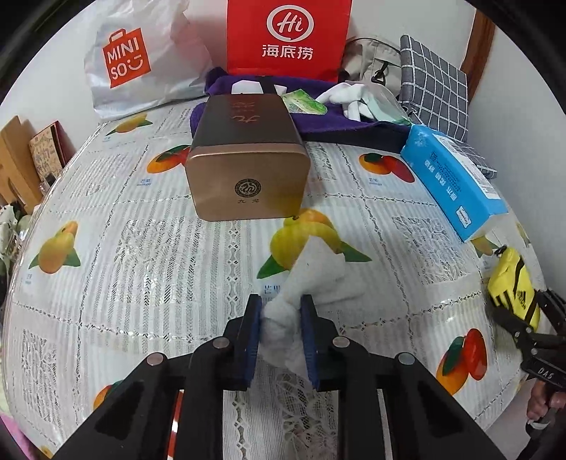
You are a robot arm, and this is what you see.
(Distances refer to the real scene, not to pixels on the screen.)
[INFO] distance pixel (379,119) to pixel (286,156): 24.4 centimeters
[INFO] distance from camera to pixel (306,383): 10.9 centimeters
[INFO] range to pixel (171,263): 14.1 centimeters
[INFO] camera depth of pixel (286,156): 12.7 centimeters
[INFO] distance from camera to pixel (311,289): 12.8 centimeters
[INFO] pixel (113,202) z-depth: 16.7 centimeters
[INFO] pixel (336,182) distance to camera: 20.7 centimeters
[INFO] pixel (379,119) camera range: 26.6 centimeters
